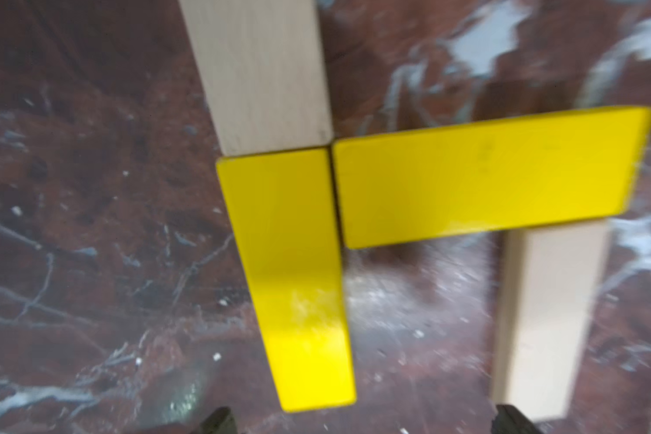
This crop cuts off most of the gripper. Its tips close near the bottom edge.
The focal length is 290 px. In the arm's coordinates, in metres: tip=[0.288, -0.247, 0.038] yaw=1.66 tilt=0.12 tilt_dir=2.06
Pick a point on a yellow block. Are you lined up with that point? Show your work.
Yellow block: at (541, 169)
Spot straight below the gripper: (356, 347)
Offset right in the image: about 0.055 m
Offset up in the image: about 0.071 m
Image right, in the arm's axes = (cos(yaw), sin(yaw)) = (cos(1.66), sin(1.66)) = (-0.089, 0.996)
Image up, in the arm's axes = (-sin(yaw), cos(yaw)) = (-0.996, -0.089)
Move = offset right * image right + offset up * image up = 0.055 * (-0.089, 0.996) + 0.071 * (-0.996, -0.089) = (-0.076, 0.048) m
Goal = tip + move = (0.288, -0.247) + (-0.076, 0.048) = (0.212, -0.199) m
Length of the move = sqrt((-0.076)^2 + 0.048^2) = 0.090 m
Lined up (within 0.02 m)? 0.090 >= 0.02, so no
